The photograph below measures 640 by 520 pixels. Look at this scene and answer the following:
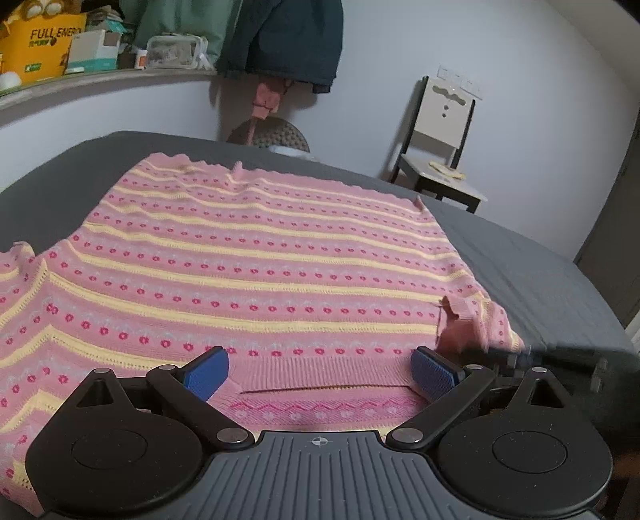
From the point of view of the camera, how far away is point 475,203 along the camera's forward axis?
133.9cm

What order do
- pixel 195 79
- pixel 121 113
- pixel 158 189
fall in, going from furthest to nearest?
pixel 195 79 → pixel 121 113 → pixel 158 189

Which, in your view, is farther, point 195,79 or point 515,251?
point 195,79

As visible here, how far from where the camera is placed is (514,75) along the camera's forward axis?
130.8cm

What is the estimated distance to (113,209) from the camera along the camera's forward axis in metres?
0.293

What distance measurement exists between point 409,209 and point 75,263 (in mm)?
548

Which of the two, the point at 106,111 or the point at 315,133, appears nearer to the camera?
the point at 106,111

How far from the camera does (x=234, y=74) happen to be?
1072 mm

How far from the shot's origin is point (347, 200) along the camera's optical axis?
0.501 m

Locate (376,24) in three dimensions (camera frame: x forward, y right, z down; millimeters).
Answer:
(1211, 316, -1373)

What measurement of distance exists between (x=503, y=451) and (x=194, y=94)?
1372mm

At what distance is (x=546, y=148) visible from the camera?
156.0 centimetres

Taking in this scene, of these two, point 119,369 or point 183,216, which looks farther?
point 183,216

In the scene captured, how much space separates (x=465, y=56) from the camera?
1.289 m

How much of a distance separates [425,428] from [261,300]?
214 mm

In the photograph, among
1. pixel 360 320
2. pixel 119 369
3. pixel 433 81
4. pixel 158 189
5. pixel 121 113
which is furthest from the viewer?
pixel 433 81

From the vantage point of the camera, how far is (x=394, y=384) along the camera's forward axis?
0.730ft

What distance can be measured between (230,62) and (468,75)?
1.372 meters

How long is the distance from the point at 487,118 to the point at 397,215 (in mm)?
1622

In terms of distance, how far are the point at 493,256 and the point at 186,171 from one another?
0.586m

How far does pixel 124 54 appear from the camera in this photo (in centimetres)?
75.8

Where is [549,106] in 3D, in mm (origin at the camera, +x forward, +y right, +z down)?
(1376, 1625, -1168)

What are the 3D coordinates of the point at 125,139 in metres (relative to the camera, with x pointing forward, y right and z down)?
(0.496, -0.419, -0.286)
